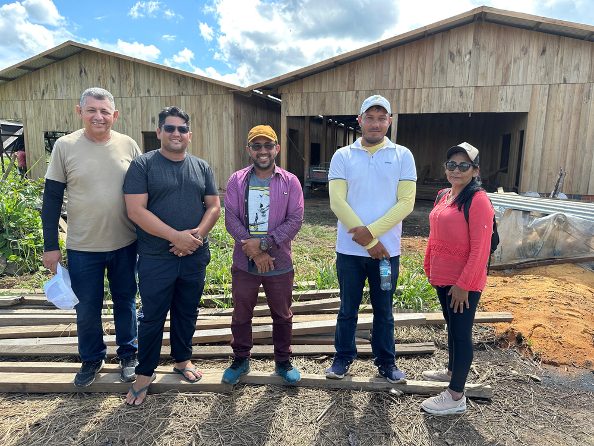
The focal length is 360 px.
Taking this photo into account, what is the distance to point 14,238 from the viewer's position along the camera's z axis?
545 cm

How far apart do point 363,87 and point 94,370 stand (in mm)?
10172

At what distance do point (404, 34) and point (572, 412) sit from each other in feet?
31.1

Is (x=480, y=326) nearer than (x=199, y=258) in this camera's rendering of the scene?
No

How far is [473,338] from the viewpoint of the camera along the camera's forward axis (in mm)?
3742

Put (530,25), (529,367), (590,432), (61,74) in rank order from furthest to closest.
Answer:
1. (61,74)
2. (530,25)
3. (529,367)
4. (590,432)

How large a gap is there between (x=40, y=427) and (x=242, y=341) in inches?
57.7

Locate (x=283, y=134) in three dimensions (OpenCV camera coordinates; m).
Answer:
(-0.44, -2.93, 12.05)

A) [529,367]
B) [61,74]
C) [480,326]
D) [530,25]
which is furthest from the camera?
[61,74]

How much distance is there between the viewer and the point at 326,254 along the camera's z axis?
601 centimetres

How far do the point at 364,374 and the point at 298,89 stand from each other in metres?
10.1

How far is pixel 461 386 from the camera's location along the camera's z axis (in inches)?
103

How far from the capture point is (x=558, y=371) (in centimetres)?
331

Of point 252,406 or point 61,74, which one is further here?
point 61,74

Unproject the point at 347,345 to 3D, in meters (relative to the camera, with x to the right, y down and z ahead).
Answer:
(0.40, 0.97, 2.90)

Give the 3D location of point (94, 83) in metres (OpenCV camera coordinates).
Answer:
(-7.04, -4.85, 12.63)

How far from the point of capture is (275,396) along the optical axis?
2.83 m

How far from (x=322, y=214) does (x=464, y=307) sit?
816cm

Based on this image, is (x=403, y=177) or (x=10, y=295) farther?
(x=10, y=295)

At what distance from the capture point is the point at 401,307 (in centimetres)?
409

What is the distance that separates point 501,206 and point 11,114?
1647 centimetres

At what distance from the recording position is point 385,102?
2695 mm

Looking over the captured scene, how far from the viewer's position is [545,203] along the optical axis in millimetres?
6410
